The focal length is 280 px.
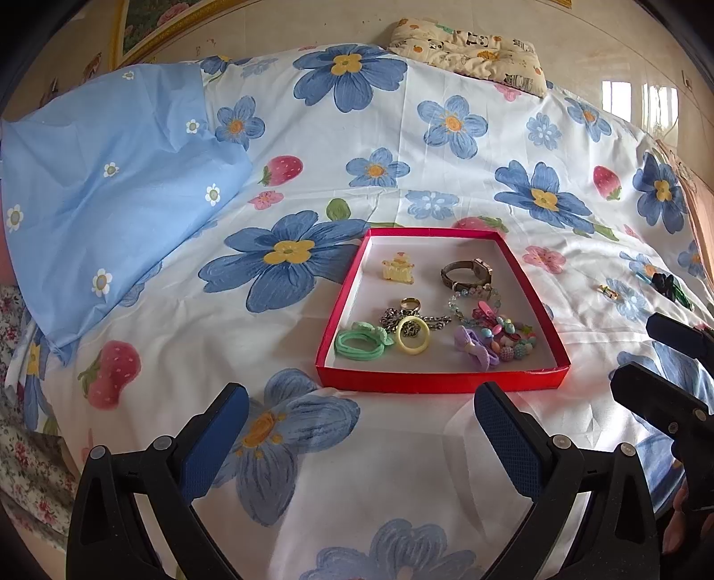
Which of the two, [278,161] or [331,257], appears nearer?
[331,257]

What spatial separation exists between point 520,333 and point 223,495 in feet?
0.985

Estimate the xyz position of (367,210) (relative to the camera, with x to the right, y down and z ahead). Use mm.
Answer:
(11, -188, 528)

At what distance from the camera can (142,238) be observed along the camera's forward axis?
37.6cm

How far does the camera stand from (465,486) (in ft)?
0.435

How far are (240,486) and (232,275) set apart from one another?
308 mm

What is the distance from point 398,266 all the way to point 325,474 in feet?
0.847

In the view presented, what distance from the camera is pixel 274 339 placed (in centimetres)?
27.5

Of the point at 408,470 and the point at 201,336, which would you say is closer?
the point at 408,470

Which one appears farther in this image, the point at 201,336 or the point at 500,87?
the point at 500,87

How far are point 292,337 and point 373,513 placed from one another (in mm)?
192

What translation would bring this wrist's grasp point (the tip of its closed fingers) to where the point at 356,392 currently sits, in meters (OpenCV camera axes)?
(-0.004, 0.034, 0.081)

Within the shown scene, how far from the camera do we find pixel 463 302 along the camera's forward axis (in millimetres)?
305

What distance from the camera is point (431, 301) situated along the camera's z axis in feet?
1.031

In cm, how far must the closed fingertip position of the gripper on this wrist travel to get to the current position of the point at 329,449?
6.8

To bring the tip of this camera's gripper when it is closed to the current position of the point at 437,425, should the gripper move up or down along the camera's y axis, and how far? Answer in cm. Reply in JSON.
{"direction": "down", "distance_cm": 4.4}

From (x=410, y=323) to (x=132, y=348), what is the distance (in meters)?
0.342

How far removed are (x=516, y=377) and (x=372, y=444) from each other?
12.1cm

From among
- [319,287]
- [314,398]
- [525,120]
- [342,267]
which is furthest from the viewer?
[525,120]

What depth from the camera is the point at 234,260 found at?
16.23 inches

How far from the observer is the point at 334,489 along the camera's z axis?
0.460 ft

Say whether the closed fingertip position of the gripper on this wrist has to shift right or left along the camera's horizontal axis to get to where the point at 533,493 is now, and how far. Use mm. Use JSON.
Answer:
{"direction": "right", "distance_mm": 52}

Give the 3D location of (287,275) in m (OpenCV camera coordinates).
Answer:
(-0.105, -0.042, 0.377)

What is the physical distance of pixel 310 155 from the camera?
24.21 inches

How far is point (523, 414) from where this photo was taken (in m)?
0.082

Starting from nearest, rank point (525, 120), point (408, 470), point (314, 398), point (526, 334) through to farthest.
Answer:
point (408, 470), point (314, 398), point (526, 334), point (525, 120)

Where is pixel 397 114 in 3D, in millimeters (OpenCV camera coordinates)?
(84, -449, 534)
